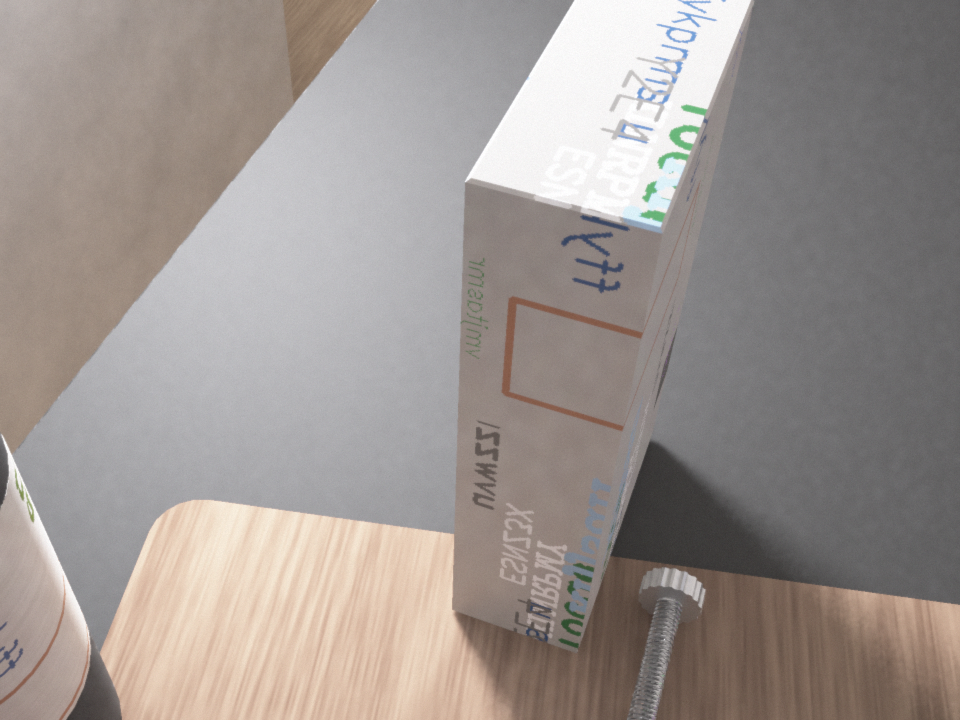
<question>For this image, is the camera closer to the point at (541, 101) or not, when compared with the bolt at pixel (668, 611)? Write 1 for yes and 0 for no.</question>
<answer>1</answer>
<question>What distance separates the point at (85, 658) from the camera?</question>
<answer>0.280 m.</answer>
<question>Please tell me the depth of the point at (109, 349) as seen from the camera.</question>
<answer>0.412 m.</answer>
